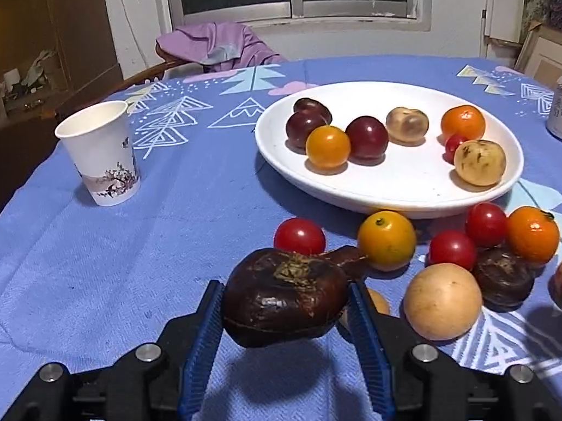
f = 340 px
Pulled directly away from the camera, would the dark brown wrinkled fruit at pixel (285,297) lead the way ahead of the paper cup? No.
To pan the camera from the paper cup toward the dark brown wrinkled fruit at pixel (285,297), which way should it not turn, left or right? Left.
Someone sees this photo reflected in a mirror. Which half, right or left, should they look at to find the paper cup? Right.
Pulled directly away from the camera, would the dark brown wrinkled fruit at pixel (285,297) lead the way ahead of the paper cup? No.
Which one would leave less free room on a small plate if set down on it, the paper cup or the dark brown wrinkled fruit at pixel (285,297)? The paper cup.
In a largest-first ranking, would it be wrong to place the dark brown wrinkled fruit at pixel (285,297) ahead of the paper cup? Yes.
